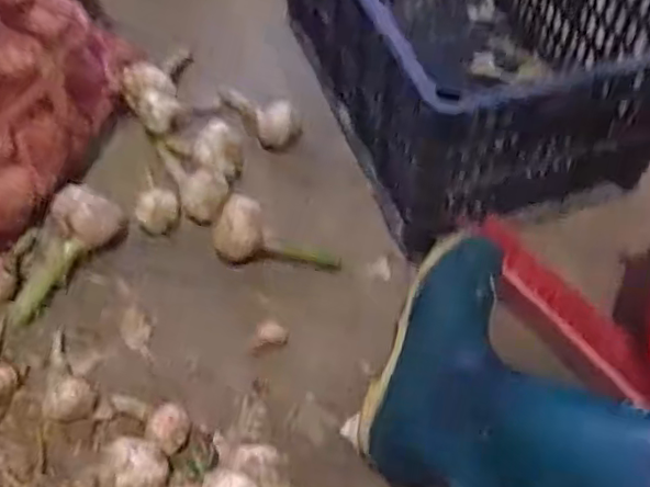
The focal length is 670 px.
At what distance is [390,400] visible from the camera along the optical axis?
0.581 metres

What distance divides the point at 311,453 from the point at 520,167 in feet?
1.109

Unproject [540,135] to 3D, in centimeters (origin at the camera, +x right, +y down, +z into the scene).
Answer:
(20.2, -10.1, 62.2)

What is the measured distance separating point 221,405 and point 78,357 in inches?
5.75

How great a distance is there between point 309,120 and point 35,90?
280mm

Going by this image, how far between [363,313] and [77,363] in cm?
27.8

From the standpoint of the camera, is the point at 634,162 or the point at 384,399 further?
the point at 634,162

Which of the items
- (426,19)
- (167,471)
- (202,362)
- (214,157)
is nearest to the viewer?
(167,471)

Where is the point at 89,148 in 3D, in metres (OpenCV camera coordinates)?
(-0.260, -0.105, 0.752)

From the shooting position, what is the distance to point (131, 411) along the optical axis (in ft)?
2.039

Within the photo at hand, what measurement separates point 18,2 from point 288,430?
0.463 m

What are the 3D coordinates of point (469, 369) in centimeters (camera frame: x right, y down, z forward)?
(12.0, 10.4, 55.1)

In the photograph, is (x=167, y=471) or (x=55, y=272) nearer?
(x=167, y=471)

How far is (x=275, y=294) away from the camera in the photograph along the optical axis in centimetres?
68.2

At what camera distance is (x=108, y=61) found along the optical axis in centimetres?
78.8

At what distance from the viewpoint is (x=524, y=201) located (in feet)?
2.321

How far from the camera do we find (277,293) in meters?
0.680

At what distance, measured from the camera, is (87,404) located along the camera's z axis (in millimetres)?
615

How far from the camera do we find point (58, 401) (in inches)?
23.60

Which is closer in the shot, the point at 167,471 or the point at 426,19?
the point at 167,471

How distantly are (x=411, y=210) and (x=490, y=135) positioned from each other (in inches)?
4.43

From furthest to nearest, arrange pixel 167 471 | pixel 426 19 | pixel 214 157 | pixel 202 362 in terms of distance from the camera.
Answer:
pixel 426 19, pixel 214 157, pixel 202 362, pixel 167 471

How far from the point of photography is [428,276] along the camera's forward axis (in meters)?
0.622
